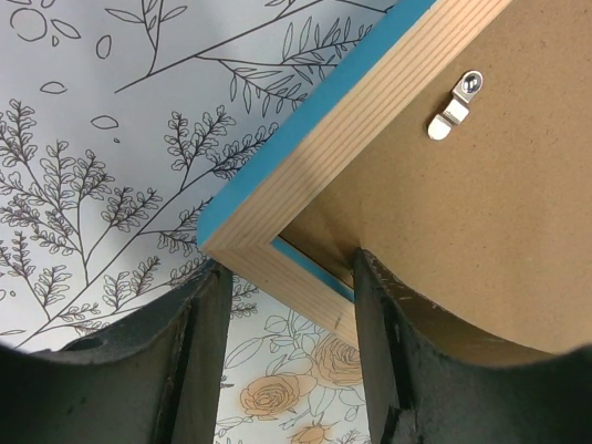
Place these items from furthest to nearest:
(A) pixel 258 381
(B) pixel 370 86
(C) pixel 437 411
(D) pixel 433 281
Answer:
1. (A) pixel 258 381
2. (D) pixel 433 281
3. (B) pixel 370 86
4. (C) pixel 437 411

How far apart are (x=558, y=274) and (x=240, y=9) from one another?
156 mm

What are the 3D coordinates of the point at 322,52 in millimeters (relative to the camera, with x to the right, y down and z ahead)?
(8, -49, 124)

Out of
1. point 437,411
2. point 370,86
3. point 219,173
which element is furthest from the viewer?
point 219,173

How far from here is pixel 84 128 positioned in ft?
0.400

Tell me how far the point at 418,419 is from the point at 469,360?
0.024 meters

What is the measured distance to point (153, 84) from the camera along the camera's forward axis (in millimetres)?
120

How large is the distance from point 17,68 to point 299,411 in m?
0.173

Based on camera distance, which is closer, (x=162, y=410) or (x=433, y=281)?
(x=162, y=410)

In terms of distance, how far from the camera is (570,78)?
13.1 cm

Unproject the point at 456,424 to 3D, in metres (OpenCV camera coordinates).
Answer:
(0.022, 0.027, 0.059)

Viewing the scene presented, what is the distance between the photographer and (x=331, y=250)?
148 millimetres

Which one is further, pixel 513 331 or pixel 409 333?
pixel 513 331

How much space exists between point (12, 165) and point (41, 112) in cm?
1.9

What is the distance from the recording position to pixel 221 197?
0.437ft

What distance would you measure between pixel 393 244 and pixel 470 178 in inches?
1.33

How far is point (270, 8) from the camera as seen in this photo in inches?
4.54

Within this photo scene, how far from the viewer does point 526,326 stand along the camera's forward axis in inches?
7.35

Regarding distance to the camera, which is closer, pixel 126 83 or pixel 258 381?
pixel 126 83

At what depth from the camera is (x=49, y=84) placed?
0.114 meters

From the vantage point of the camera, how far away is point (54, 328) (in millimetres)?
154

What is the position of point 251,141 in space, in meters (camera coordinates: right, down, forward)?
(-0.014, -0.025, 0.133)

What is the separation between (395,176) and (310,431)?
0.139 m
